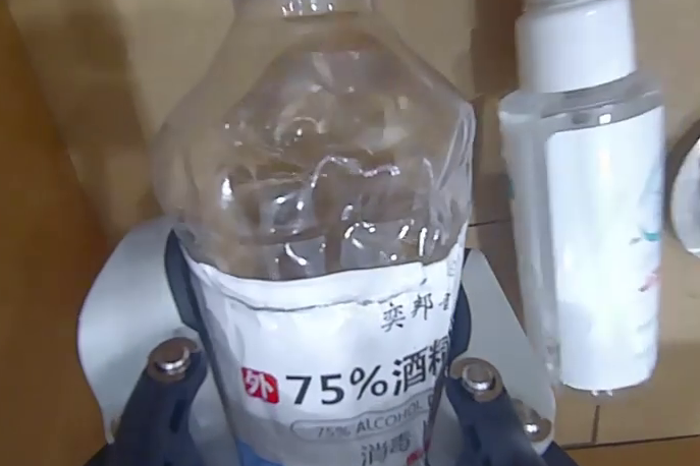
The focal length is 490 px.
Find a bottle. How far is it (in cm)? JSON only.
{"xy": [313, 171], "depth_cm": 7.6}
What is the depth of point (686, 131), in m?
0.139
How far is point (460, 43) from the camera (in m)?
0.132
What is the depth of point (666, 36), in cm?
12.7
